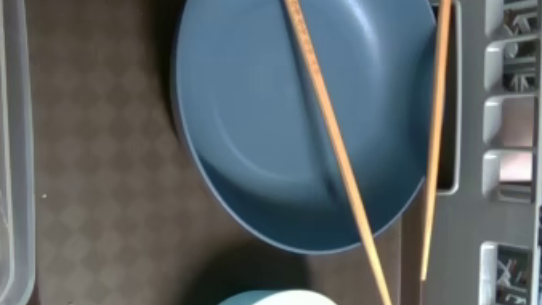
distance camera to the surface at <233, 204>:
0.30 metres
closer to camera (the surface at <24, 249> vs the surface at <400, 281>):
the surface at <24, 249>
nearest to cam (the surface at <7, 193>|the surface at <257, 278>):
the surface at <7, 193>
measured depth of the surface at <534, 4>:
0.36 metres
